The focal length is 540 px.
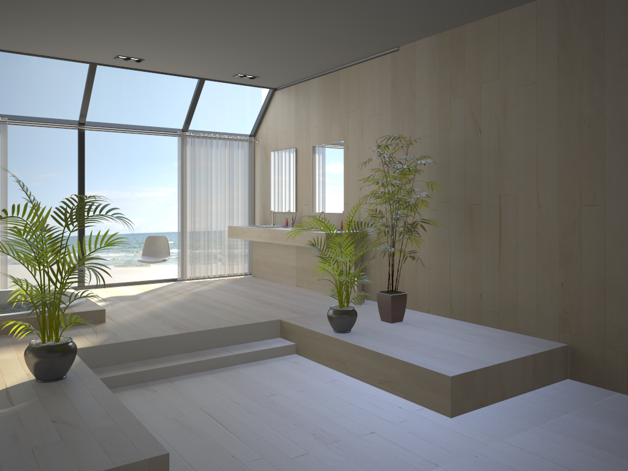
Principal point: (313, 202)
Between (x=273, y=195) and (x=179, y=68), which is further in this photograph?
(x=273, y=195)

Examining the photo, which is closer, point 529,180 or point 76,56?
point 529,180

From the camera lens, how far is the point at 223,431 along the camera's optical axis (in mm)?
3239

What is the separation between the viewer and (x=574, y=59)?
13.7 ft

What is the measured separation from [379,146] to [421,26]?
4.17 ft

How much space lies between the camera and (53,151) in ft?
52.9

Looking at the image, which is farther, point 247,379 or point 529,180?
point 529,180

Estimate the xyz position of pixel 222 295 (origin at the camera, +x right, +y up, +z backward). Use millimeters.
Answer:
(-1082, -1105, -6450)

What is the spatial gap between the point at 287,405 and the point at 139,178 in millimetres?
14724

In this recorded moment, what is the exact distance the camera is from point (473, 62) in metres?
4.96

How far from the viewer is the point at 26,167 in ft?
51.6

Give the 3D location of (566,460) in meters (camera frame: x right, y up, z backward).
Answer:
(1.33, -1.36, -2.87)

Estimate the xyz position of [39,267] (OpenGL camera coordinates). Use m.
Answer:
(-1.65, -0.39, -3.27)

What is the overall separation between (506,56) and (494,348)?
2442 millimetres

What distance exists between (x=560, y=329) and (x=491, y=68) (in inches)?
89.7

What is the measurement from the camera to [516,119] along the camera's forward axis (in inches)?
181

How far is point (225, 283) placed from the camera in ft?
24.4

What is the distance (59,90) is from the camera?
1620cm

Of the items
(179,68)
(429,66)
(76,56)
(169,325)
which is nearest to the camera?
(169,325)

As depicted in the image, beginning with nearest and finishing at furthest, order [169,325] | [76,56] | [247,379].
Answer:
[247,379] → [169,325] → [76,56]

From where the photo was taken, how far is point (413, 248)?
18.3 ft

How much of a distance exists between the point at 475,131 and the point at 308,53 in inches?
83.5

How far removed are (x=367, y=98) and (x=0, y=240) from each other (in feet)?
15.0
